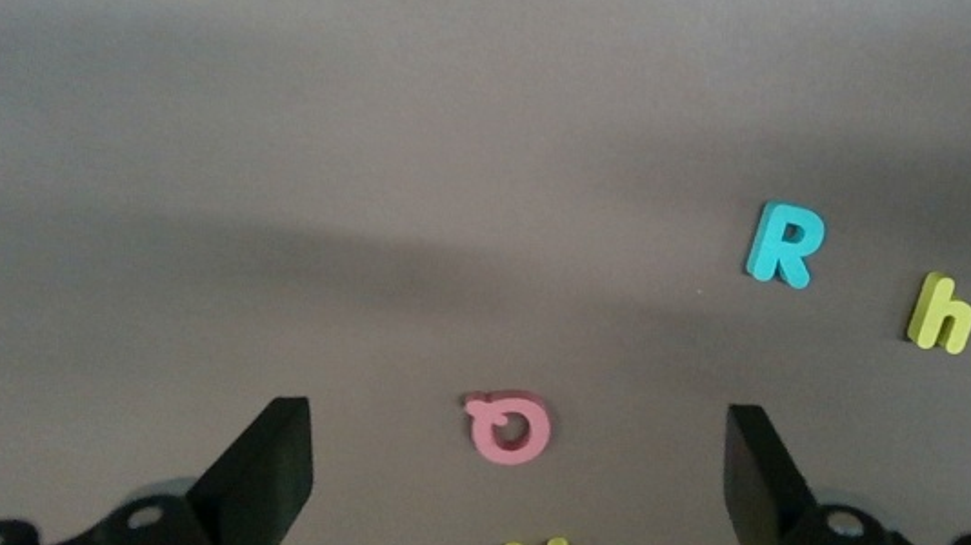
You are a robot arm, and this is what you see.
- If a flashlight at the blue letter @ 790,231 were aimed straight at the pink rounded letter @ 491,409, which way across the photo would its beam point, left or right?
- Left.
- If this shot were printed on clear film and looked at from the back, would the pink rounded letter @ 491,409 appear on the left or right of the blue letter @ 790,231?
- Right.
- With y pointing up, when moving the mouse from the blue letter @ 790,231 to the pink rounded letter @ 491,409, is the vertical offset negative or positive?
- Negative.
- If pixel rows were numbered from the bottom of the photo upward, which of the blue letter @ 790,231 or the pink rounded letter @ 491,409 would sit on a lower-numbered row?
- The pink rounded letter.
